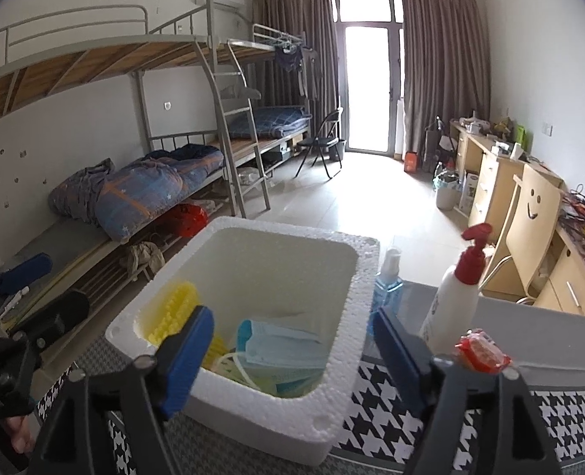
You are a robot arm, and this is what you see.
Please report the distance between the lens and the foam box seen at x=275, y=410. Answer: The foam box seen at x=275, y=410 sits about 0.104 metres away.
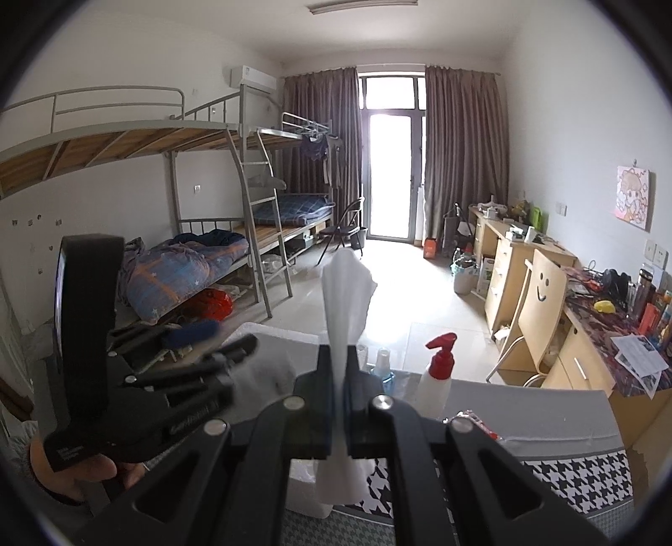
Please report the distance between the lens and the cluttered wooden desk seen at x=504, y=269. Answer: The cluttered wooden desk seen at x=504, y=269 sits about 1.472 metres away.
